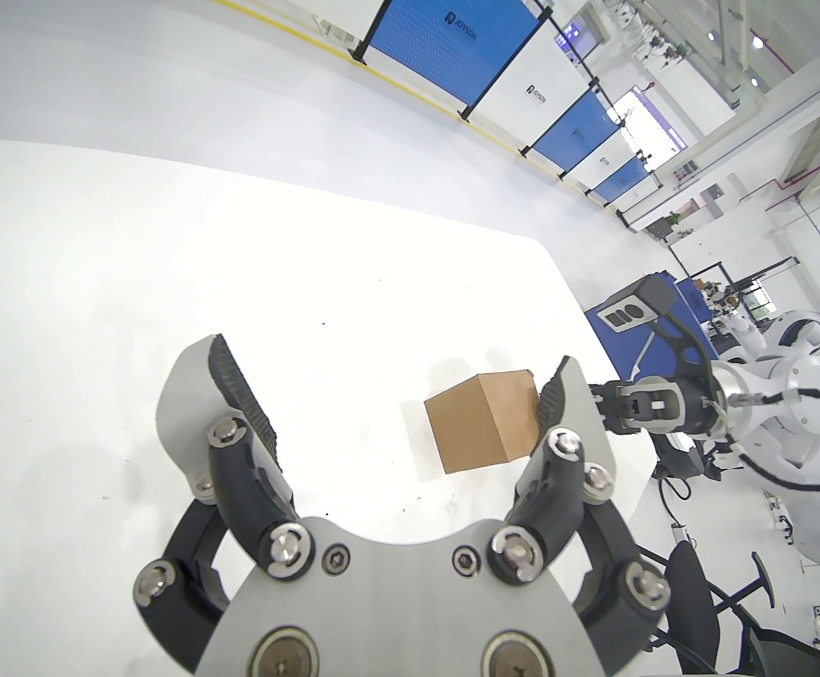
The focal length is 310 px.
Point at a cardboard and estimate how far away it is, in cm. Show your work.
Pixel: (485, 422)
Endpoints: (474, 376), (499, 463)
Apparent span = √((499 − 474)² + (463 − 376)²) = 91 px
Physical span ≈ 7.9 cm
Depth = focal length × physical span ÷ apparent span = 310 × 7.9 ÷ 91 = 26.9 cm
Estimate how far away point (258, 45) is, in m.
1.585
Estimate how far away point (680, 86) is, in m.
3.870
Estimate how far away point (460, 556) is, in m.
0.057
